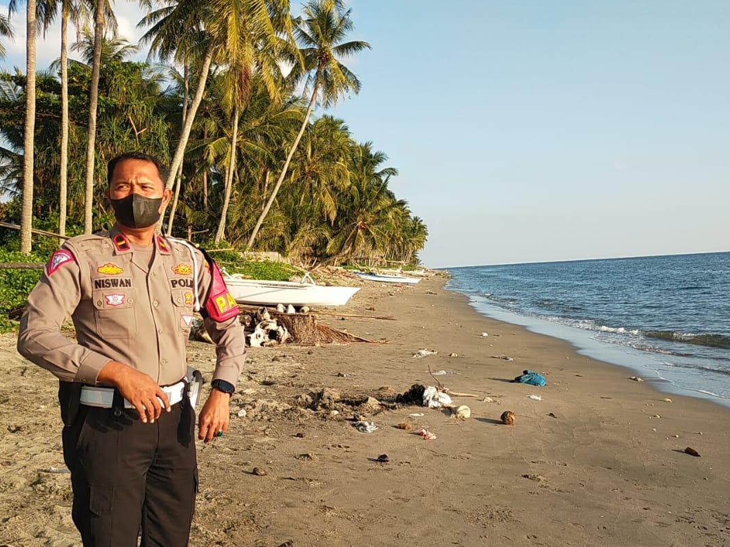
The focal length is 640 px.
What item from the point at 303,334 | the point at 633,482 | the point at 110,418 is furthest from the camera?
the point at 303,334

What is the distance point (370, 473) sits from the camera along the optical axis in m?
4.97

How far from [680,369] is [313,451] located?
370 inches

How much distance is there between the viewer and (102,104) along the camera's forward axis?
23.3m

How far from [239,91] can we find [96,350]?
2273 centimetres

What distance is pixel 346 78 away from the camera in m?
31.8

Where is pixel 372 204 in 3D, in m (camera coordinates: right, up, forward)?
(0.58, 5.01, 46.23)

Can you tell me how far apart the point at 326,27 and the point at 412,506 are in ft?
96.0

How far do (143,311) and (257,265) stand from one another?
844 inches

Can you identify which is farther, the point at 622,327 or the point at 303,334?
the point at 622,327

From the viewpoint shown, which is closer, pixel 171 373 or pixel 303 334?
pixel 171 373

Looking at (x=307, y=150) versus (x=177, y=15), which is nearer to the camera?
(x=177, y=15)

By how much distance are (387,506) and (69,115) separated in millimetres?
23065

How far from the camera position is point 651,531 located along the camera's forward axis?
4.08 metres

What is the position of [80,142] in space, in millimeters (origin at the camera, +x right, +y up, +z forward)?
(-10350, 4821, 24078)

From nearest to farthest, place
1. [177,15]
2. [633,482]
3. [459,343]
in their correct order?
[633,482]
[459,343]
[177,15]

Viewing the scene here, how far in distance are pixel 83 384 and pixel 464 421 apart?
5102mm

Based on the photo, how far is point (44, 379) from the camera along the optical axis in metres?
7.58

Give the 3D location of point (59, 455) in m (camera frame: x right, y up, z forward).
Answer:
(-2.29, -1.37, 4.97)

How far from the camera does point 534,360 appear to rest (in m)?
12.3

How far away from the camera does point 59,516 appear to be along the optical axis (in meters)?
3.89

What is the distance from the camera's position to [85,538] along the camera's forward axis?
7.33 ft

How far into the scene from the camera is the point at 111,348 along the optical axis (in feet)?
7.48
